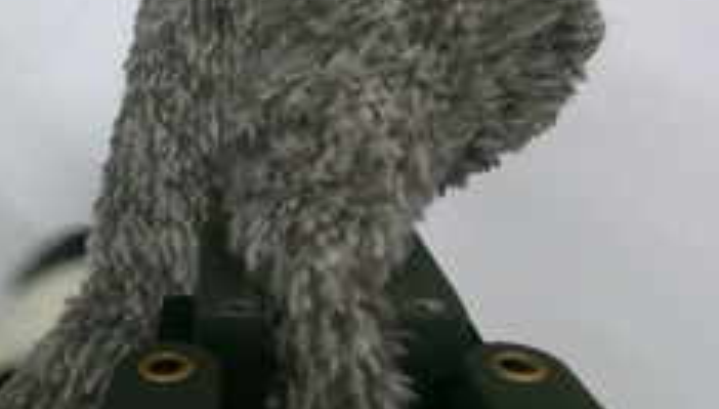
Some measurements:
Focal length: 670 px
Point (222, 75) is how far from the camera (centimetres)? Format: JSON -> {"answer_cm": 11.1}
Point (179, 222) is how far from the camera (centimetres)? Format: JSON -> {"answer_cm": 10.3}
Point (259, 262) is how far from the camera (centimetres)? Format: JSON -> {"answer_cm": 8.4}
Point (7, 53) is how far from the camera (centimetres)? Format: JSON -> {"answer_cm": 29.2}
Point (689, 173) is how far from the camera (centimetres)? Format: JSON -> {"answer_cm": 26.5}
